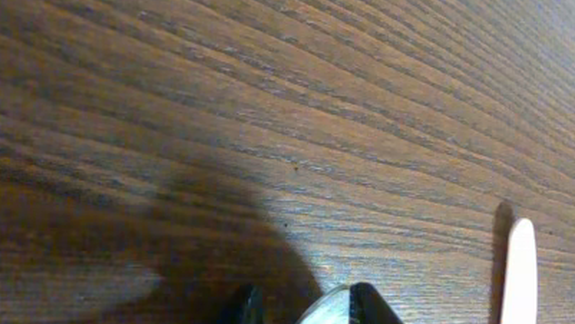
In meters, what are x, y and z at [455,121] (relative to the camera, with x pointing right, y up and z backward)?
(0.049, 0.012, -0.132)

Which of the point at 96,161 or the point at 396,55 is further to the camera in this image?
the point at 396,55

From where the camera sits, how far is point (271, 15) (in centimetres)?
9.4

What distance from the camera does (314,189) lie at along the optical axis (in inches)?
4.19

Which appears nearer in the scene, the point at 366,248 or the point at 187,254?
the point at 187,254

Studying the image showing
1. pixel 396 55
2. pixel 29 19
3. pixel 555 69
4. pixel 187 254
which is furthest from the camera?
pixel 555 69

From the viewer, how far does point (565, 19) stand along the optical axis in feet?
0.530

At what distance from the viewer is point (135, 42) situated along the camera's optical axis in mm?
80

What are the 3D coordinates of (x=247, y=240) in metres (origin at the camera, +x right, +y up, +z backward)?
(-0.008, -0.016, -0.098)

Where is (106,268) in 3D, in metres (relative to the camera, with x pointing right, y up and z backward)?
(-0.031, -0.018, -0.083)

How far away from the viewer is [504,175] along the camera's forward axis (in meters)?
0.151

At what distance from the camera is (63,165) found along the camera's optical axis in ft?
0.251

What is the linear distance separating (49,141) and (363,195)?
2.78 inches

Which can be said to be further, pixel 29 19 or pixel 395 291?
pixel 395 291

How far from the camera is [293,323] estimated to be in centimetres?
10.8

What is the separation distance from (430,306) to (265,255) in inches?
2.52

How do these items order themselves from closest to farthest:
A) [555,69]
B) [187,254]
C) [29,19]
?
[29,19]
[187,254]
[555,69]

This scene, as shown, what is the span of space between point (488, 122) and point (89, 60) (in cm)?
11.5

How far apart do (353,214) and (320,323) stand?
0.088ft

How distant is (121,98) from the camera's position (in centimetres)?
8.0

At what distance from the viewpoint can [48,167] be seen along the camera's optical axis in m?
0.075

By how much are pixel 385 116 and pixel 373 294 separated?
4.8 cm

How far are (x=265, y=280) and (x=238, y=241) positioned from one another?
0.47 inches
